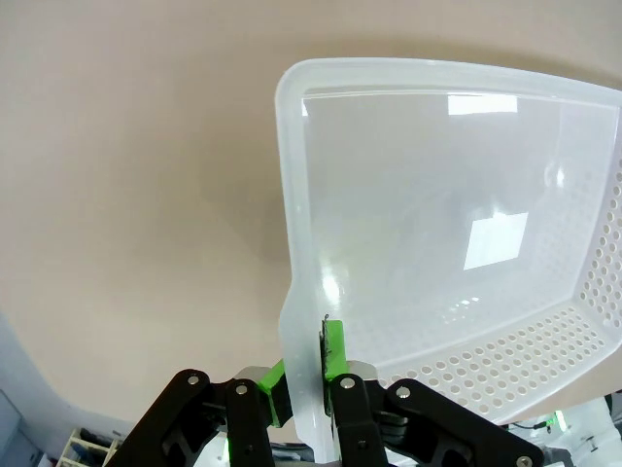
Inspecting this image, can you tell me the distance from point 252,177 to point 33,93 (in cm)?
19.3

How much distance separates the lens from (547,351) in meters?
0.217

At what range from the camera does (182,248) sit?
257 mm

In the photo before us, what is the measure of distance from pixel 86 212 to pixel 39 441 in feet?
13.960

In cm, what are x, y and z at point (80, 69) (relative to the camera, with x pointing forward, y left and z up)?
(18.9, 16.1, 11.8)

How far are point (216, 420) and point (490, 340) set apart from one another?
0.720 feet

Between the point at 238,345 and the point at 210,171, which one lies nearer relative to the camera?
the point at 210,171

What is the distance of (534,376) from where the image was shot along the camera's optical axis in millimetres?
202

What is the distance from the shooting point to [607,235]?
0.717 feet

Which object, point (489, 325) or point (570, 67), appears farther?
point (489, 325)

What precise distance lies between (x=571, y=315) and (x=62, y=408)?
3060 millimetres

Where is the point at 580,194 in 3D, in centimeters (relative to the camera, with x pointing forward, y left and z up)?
(21.6, -20.9, 3.4)

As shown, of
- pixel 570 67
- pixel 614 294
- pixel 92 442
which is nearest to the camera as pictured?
pixel 570 67

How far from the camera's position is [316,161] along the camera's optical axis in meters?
0.178

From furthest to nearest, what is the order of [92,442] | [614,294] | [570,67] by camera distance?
[92,442] → [614,294] → [570,67]

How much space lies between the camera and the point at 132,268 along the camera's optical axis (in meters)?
0.268

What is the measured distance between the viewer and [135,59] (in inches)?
7.41

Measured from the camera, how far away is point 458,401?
20.0 centimetres

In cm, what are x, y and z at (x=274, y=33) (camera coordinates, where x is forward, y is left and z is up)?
(18.2, 2.1, 12.0)

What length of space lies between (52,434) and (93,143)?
3710 mm

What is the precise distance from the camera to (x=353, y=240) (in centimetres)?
20.6

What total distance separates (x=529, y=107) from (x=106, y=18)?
0.280 metres
